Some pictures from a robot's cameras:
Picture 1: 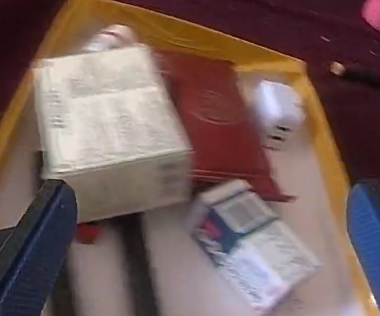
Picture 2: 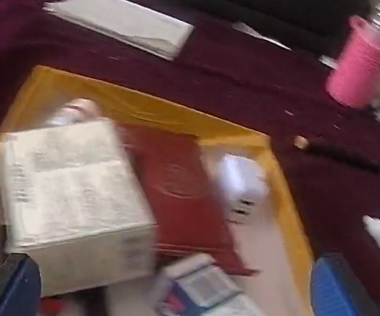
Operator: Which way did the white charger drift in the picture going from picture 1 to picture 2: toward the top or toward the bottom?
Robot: toward the bottom
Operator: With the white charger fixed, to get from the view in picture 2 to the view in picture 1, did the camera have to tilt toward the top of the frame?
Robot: no
